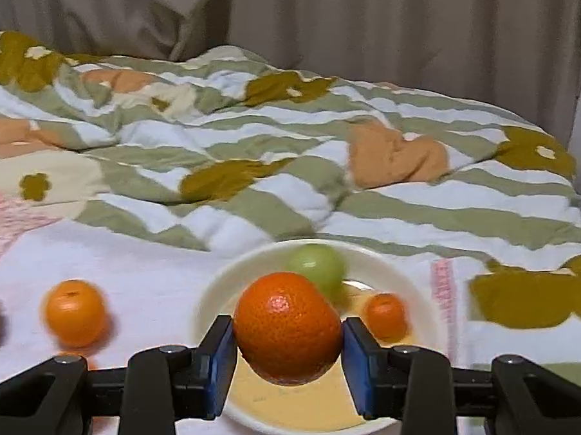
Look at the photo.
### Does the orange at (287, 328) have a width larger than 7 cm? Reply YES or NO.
NO.

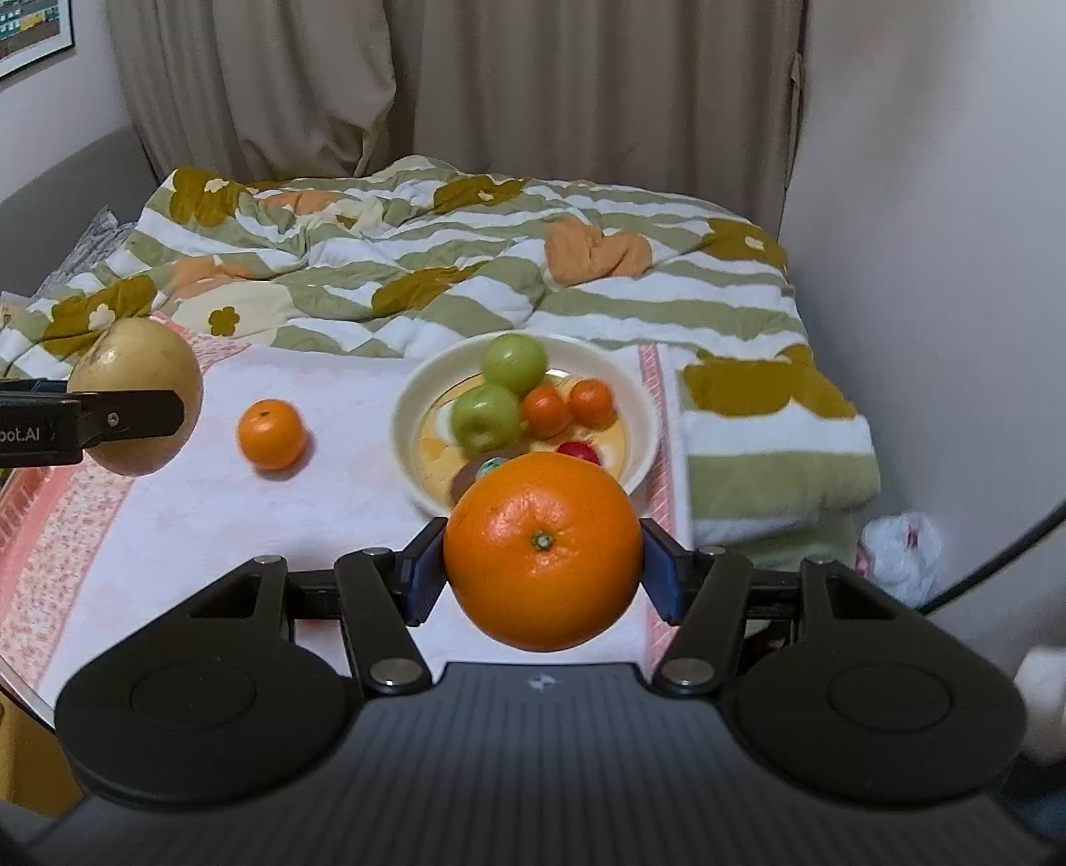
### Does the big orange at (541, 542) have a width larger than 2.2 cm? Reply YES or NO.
YES.

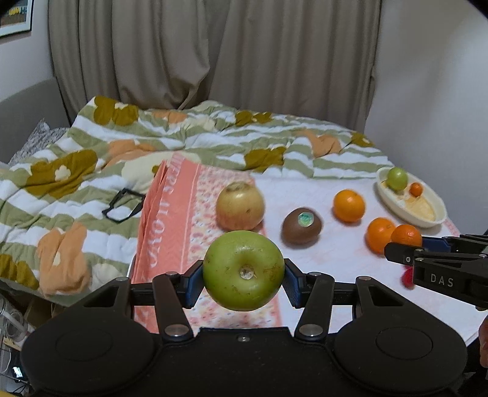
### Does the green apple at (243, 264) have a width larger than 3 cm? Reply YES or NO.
YES.

